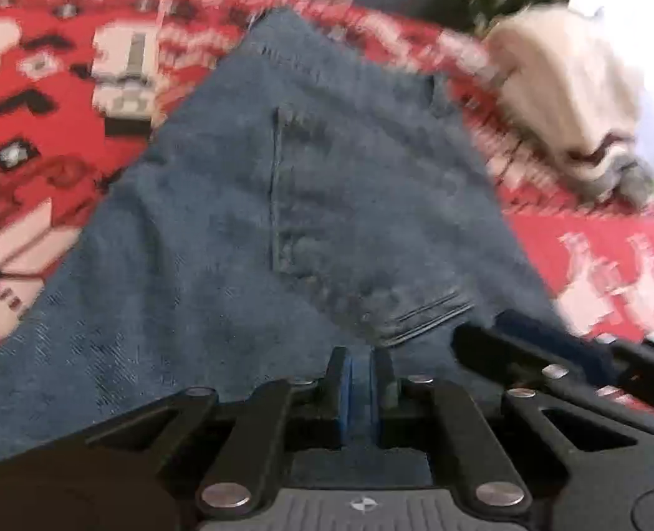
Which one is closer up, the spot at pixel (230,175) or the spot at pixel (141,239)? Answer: the spot at pixel (141,239)
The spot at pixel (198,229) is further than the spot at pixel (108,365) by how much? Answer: 1.8 in
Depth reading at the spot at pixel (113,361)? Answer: 5.9 in
